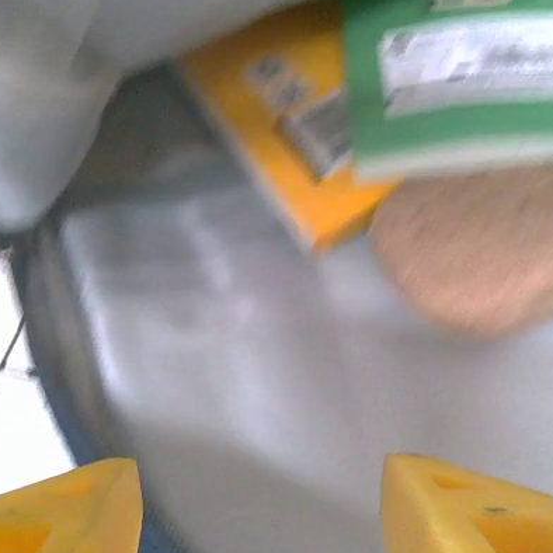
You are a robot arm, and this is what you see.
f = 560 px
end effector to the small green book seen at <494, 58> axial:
13.2 centimeters.
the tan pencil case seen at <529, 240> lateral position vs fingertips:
8.0 centimeters to the right.
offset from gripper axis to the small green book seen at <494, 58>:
8.1 centimeters to the right, 5.7 centimeters up.
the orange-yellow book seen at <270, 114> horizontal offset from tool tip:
0.6 centimeters to the right.
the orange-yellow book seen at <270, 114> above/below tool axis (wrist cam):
3.5 centimeters up.
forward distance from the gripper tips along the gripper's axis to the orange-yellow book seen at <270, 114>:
14.9 centimeters.
